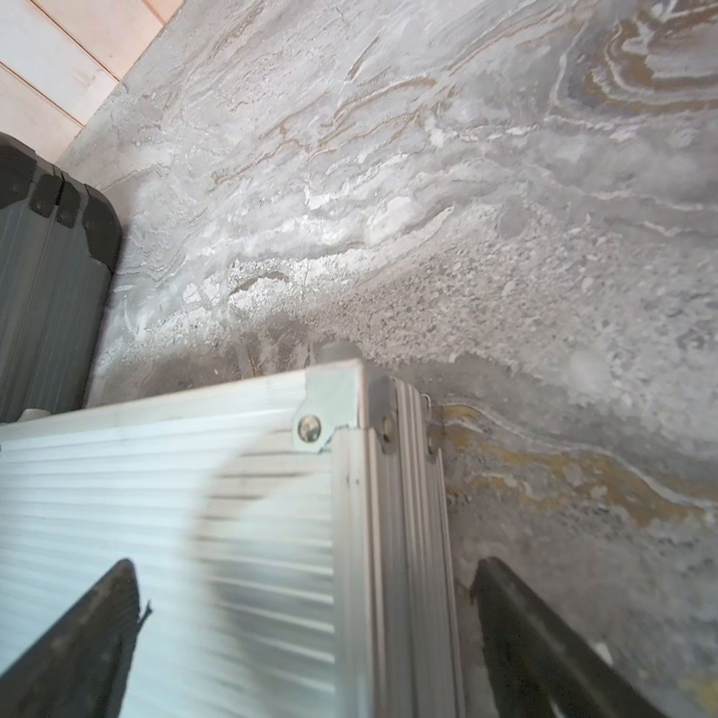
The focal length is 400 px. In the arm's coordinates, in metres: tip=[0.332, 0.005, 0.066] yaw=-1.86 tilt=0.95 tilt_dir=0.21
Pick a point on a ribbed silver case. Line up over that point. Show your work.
Ribbed silver case: pixel (283, 539)
Going straight down, the gripper lands at: (314, 584)
Error right in the picture ≈ -0.007 m
Error up in the picture ≈ 0.008 m
Picture right, in the arm's axes = (cos(yaw), sin(yaw)) = (cos(-1.86), sin(-1.86)) = (-0.285, -0.958)
Picture up, in the arm's axes = (-sin(yaw), cos(yaw)) = (0.958, -0.285)
Move = error right × picture right + error up × picture up = -0.007 × (-0.285, -0.958) + 0.008 × (0.958, -0.285) = (0.010, 0.004) m
Target = tip + move = (0.332, 0.005) + (0.010, 0.004) = (0.342, 0.009) m
Distance to move = √(0.010² + 0.004²) = 0.011 m
Lined up before moving (within 0.02 m)? 0.011 < 0.02, so yes
